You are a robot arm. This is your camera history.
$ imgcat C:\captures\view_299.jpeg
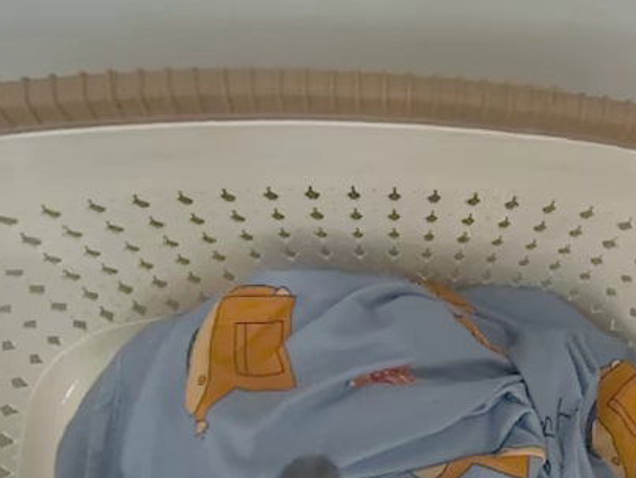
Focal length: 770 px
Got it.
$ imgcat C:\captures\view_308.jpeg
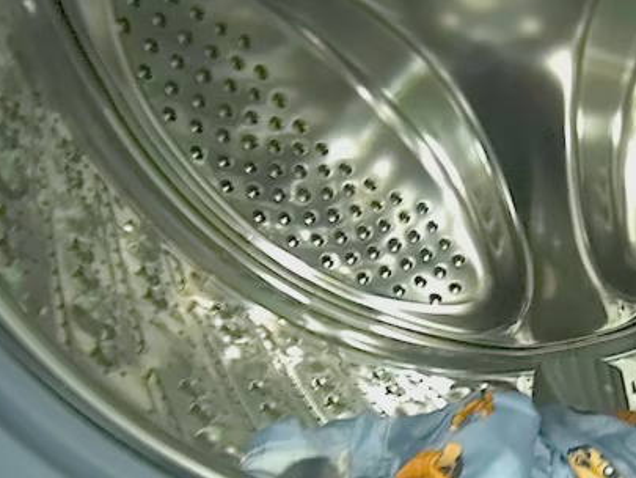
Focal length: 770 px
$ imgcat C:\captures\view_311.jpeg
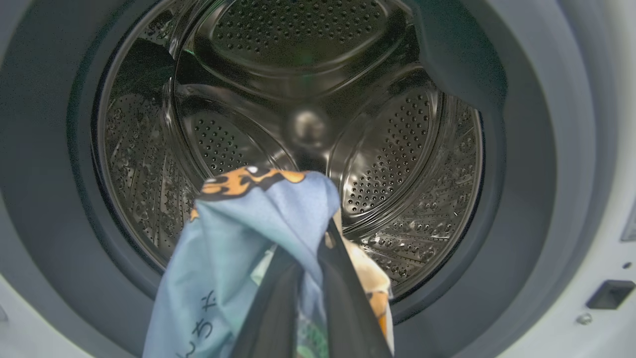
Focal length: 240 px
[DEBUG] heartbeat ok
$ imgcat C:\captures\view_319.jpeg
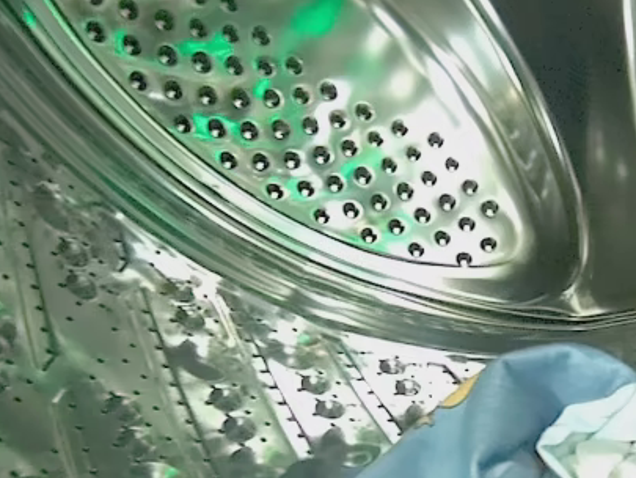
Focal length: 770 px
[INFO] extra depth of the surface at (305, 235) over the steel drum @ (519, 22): 9.1cm
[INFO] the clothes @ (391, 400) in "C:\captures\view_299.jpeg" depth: 25.0cm
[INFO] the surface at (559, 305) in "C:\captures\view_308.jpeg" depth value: 52.6cm
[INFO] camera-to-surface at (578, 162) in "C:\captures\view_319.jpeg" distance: 37.5cm
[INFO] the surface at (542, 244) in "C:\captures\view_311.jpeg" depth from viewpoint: 13.1cm
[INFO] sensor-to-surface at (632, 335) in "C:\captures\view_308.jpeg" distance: 51.8cm
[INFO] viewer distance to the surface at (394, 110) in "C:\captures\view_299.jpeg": 21.2cm
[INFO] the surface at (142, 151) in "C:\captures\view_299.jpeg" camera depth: 22.8cm
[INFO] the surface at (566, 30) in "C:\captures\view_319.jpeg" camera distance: 34.7cm
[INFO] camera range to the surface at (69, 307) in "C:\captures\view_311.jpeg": 15.1cm
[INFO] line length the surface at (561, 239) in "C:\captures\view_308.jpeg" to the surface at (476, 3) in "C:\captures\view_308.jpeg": 16.1cm
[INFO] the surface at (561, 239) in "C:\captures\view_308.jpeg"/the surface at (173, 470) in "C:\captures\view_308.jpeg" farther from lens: The surface at (561, 239) in "C:\captures\view_308.jpeg"
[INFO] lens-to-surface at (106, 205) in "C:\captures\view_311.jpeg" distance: 19.3cm
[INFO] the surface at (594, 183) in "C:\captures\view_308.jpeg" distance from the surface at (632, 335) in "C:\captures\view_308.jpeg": 11.7cm
